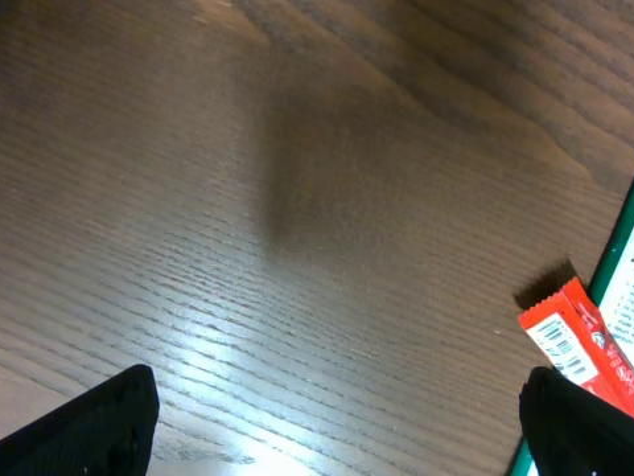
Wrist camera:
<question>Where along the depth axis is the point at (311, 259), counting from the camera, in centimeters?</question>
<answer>19.7</answer>
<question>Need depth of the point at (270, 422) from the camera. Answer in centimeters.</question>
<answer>20.5</answer>
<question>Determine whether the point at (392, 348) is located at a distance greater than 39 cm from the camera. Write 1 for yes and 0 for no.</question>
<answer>0</answer>
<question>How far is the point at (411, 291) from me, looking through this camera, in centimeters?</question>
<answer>19.9</answer>
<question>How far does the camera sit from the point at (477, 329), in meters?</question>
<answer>0.201</answer>
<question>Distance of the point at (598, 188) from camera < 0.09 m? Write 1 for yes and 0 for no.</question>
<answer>0</answer>
